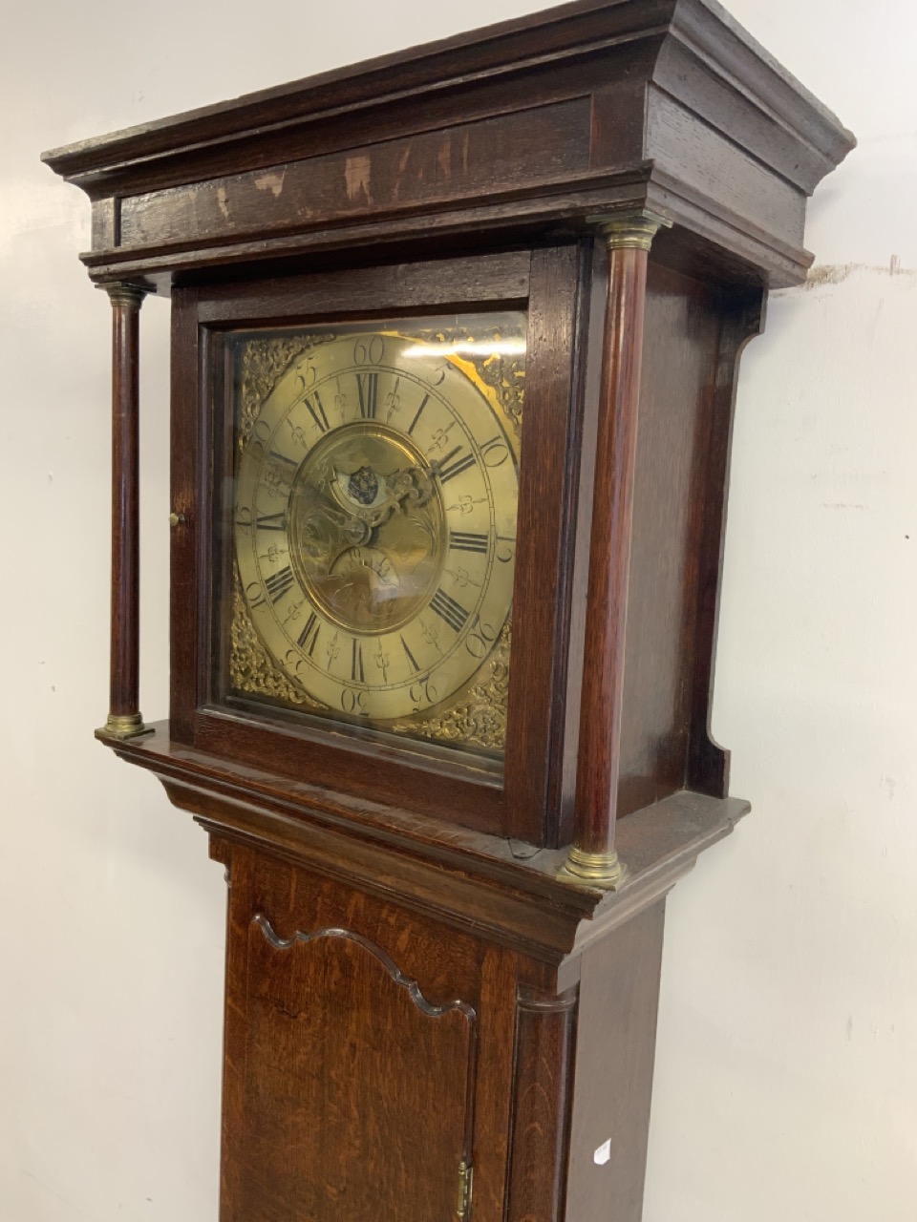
need width of the engraved dial center seen at (367, 529)
[centimetres]
15.4 centimeters.

Tell me how long the column capital seen at (629, 229) is, end to end. [centimetres]
4.9 centimeters.

What is the distance between the camera and the engraved dial center seen at (367, 529) in centimetres?
105.9 centimeters.

